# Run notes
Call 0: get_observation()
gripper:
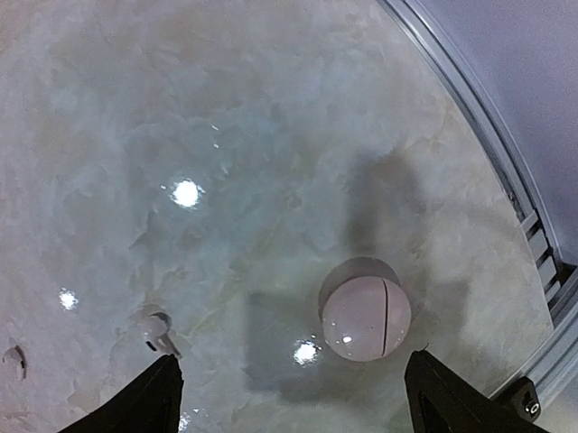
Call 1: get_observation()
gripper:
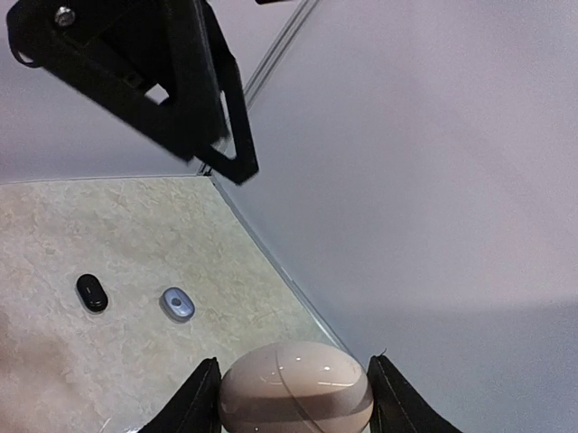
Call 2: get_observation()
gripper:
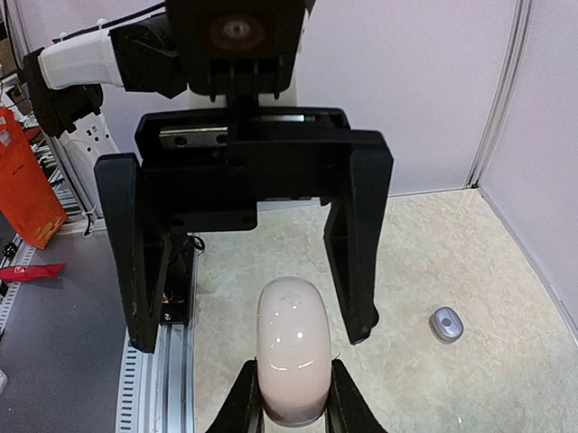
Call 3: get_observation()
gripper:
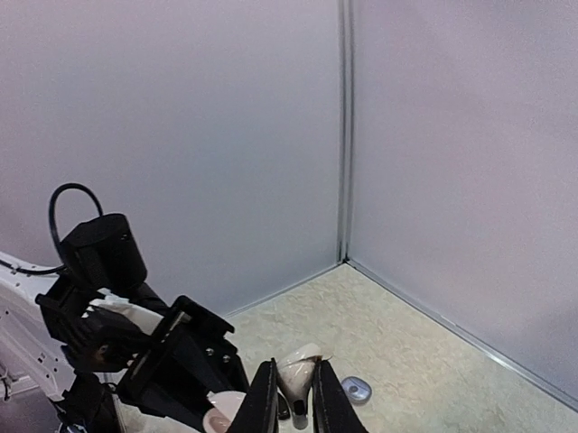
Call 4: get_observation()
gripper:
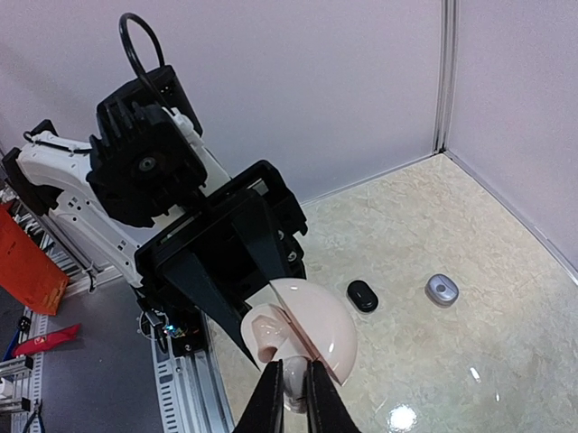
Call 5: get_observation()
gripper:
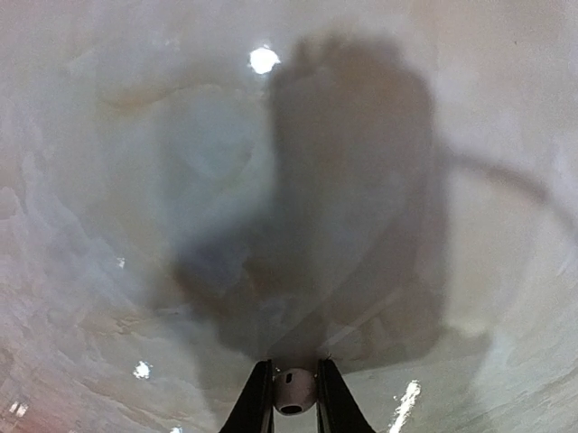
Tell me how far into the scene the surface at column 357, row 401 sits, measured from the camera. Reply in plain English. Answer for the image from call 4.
About 16.1 in.
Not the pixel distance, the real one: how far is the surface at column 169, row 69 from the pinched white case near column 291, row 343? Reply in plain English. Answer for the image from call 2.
It's about 7.6 in.
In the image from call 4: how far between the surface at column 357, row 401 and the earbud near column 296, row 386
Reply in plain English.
Just about 16.0 in.
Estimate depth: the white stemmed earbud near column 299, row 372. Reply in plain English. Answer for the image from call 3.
Its depth is about 3.4 in.
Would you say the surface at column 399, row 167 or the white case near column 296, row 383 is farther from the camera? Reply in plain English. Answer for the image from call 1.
The surface at column 399, row 167 is further away.
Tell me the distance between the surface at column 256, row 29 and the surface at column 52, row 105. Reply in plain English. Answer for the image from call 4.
Around 15.9 in, point to point.
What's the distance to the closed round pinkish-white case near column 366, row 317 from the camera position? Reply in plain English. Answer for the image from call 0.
Around 6.1 in.
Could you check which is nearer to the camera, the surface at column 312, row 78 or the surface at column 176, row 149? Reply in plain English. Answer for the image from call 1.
The nearer one is the surface at column 176, row 149.
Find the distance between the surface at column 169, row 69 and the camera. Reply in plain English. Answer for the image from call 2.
7.3 in from the camera.
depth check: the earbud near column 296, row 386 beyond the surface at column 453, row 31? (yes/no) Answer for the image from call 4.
No
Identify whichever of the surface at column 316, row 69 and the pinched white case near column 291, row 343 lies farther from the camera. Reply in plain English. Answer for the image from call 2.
The surface at column 316, row 69 is further away.
